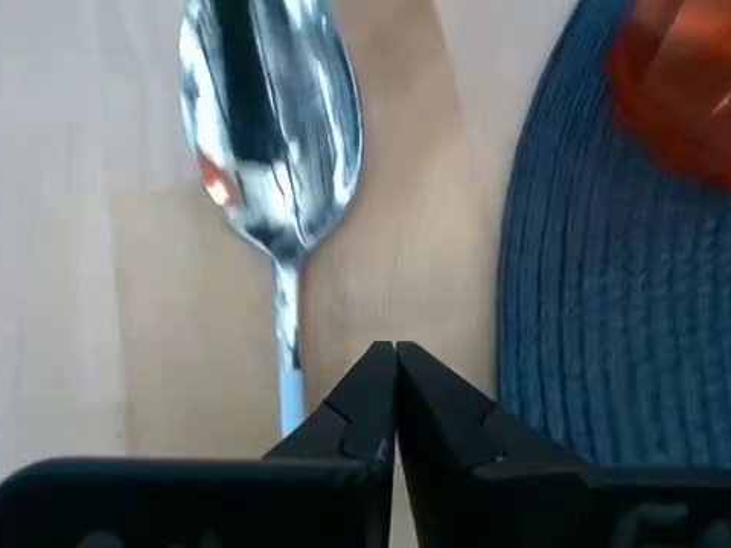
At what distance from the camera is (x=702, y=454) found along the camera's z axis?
111mm

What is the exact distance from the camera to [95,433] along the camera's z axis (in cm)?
11.6

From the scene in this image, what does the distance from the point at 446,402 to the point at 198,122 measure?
0.288 feet

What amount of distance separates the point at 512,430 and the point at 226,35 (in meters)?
0.107

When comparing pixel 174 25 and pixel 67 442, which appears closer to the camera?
pixel 67 442

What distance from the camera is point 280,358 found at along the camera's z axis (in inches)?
4.61

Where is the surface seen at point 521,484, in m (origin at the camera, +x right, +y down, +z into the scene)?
(0.014, 0.019, 0.045)

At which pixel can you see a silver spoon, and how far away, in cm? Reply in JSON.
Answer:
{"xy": [268, 137], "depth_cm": 11.7}

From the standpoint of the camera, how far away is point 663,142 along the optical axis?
0.393 feet

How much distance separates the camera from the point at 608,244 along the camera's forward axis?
0.397 ft

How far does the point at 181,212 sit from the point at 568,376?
0.104 m

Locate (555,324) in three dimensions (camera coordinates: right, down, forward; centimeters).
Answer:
(4.4, 1.2, 11.7)

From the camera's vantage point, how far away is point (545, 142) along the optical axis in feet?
0.413

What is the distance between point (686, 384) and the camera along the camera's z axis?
11.4 centimetres

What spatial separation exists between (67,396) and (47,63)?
96 mm

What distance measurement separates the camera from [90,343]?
121 millimetres

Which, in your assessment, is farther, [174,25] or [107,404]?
[174,25]
